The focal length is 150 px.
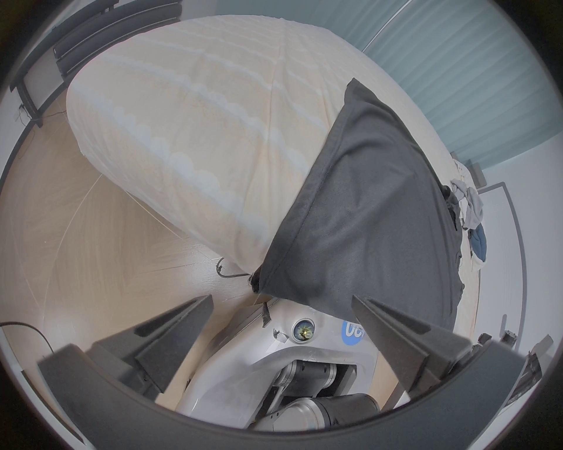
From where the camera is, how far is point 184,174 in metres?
0.109

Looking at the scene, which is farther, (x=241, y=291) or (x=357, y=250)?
(x=241, y=291)

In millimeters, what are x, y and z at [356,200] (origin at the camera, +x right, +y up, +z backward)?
(80, 26, -150)

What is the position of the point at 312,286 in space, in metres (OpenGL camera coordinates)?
(0.029, -0.055, -0.130)

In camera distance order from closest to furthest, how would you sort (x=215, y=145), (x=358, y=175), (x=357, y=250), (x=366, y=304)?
(x=366, y=304), (x=215, y=145), (x=357, y=250), (x=358, y=175)

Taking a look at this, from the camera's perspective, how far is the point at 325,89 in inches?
7.67

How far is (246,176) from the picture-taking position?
120 mm

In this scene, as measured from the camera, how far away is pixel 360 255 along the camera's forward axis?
0.461 feet

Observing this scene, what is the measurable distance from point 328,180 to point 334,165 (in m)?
0.023

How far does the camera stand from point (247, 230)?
122 millimetres

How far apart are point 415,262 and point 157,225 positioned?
2.373ft

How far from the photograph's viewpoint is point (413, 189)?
0.219 metres

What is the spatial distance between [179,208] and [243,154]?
7.6 cm

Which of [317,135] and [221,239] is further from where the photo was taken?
[317,135]

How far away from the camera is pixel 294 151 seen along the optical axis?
0.460 ft

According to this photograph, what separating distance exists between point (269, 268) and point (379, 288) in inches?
5.04

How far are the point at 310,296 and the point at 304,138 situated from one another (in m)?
0.160

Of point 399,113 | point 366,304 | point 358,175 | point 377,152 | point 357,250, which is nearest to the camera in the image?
point 366,304

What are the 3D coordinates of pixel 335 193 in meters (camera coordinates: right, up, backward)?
(0.053, 0.031, -0.143)

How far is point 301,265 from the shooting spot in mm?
127

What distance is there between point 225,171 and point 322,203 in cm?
8.9

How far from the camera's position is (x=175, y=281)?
0.443 meters

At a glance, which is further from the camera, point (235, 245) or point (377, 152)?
point (377, 152)
